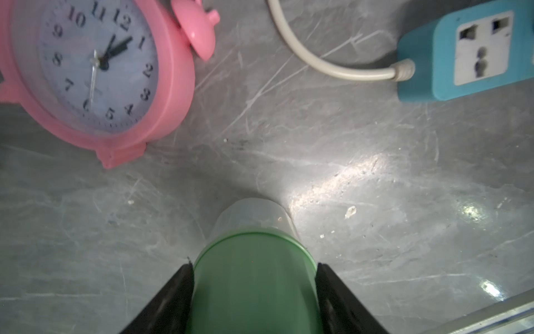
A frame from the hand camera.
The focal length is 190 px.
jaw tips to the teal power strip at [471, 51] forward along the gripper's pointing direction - 8.1 cm
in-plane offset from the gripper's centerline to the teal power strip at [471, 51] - Right 14.3 cm, then up 9.7 cm
